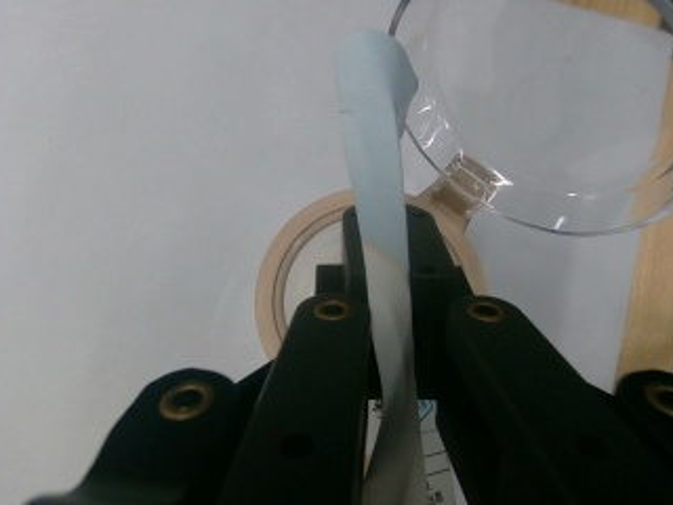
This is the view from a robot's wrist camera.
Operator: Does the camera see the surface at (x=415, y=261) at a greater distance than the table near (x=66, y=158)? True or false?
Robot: False.
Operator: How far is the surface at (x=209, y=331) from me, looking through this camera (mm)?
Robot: 246 mm.
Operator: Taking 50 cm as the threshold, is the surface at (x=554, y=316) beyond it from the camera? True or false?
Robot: False.
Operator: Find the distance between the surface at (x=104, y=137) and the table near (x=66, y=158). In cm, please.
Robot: 2.4 cm.
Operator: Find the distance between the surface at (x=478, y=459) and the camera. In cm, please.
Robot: 6.8 cm.
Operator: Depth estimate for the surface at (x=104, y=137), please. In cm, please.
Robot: 26.6 cm.
